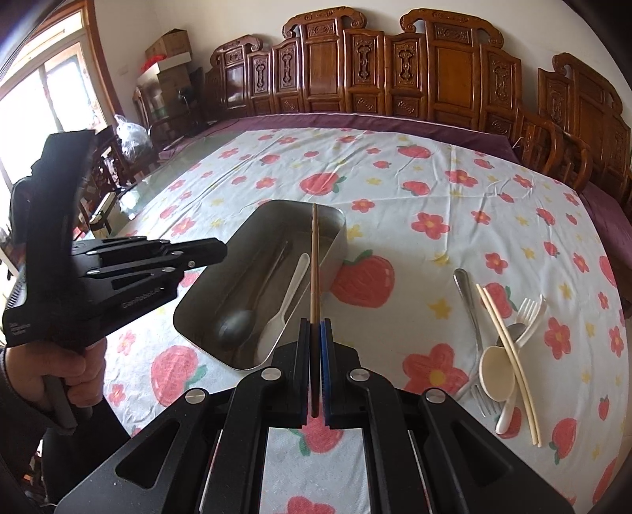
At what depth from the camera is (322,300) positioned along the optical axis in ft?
0.866

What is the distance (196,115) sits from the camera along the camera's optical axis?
4.746ft

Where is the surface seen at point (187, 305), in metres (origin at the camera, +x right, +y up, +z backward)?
(-0.136, -0.042, -0.233)

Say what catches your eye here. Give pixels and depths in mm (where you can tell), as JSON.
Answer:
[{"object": "metal spoon", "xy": [236, 322], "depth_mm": 263}, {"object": "brown wooden chopstick", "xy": [315, 260]}, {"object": "white spoon", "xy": [283, 312]}, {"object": "window", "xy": [35, 106]}, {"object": "steel tray", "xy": [336, 237]}]

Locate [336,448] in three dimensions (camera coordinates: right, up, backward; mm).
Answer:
(19, -155, -165)

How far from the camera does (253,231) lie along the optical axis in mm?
310

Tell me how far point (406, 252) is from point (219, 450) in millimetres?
292

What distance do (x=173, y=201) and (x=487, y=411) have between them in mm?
675

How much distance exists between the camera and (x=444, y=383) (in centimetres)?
18.5

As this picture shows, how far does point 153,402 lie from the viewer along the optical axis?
20.4 centimetres

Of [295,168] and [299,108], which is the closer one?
[295,168]

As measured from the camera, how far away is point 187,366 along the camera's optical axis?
23.4 cm

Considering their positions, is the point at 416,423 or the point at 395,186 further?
the point at 395,186

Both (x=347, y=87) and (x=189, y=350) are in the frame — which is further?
(x=347, y=87)

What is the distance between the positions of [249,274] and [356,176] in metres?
0.271

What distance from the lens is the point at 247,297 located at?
28.4 cm

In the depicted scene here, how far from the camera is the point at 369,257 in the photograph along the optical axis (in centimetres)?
29.7

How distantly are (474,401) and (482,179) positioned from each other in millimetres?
414
